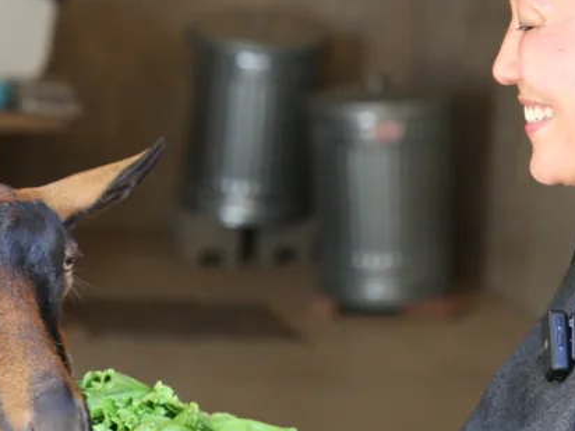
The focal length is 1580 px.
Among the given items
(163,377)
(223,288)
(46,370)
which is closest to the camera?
(46,370)

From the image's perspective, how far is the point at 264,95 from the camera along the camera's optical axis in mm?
7908

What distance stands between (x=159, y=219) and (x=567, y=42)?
711 cm

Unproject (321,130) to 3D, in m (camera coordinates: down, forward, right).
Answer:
(-0.40, 7.44, 0.16)

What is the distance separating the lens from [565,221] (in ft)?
23.7

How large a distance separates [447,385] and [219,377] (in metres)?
0.95

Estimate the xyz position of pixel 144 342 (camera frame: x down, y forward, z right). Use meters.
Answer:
(0.54, 6.67, -0.61)

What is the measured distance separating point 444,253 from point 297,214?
2.96 feet

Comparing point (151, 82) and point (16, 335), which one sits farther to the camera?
point (151, 82)

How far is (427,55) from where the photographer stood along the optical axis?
8759mm

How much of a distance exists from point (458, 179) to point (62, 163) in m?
2.12

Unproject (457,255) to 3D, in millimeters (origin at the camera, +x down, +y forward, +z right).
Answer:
(215, 8438, 897)

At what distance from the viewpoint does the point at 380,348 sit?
7.05 m

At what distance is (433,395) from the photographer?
6379mm

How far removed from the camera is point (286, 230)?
8257 millimetres

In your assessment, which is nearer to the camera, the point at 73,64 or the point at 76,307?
the point at 76,307

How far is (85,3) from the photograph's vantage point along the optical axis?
8505 mm

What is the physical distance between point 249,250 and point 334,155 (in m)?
1.05

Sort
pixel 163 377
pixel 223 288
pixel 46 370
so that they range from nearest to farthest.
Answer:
1. pixel 46 370
2. pixel 163 377
3. pixel 223 288

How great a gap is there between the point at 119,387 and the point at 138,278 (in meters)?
5.64

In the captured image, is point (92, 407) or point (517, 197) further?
point (517, 197)

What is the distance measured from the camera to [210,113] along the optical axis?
7980mm

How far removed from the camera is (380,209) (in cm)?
742
